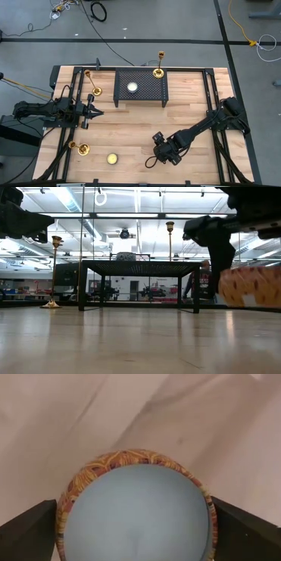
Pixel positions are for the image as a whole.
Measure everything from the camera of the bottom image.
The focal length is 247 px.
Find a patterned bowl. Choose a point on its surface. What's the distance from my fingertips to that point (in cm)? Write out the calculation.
Where the fingertips would meet: pixel (130, 507), depth: about 10.9 cm
Patterned bowl: pixel (133, 526), depth: about 8.9 cm
Ahead = object depth - fingertip depth = 8.9 - 10.9 = -2.0 cm
Right of the fingertips: about -0.1 cm
Down from the fingertips: about 0.3 cm
Straight-line distance = sqrt(ahead^2 + right^2 + down^2) = sqrt((-2.0)^2 + (-0.1)^2 + 0.3^2) = 2.0 cm
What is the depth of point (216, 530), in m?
0.092
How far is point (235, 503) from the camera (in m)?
0.161
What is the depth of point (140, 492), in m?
0.088
